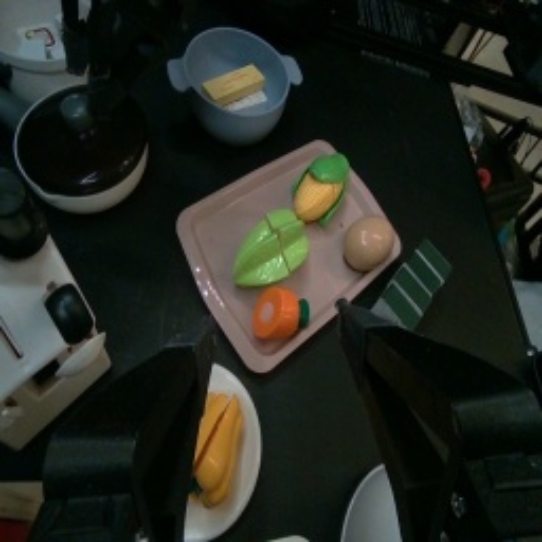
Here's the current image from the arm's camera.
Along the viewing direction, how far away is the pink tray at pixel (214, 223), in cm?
Estimated at 35.7 cm.
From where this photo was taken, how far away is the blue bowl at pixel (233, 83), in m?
I'd say 0.411 m.
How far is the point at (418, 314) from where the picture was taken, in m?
It's about 0.322 m away.
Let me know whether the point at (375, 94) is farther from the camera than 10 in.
yes
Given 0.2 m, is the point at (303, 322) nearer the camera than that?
no
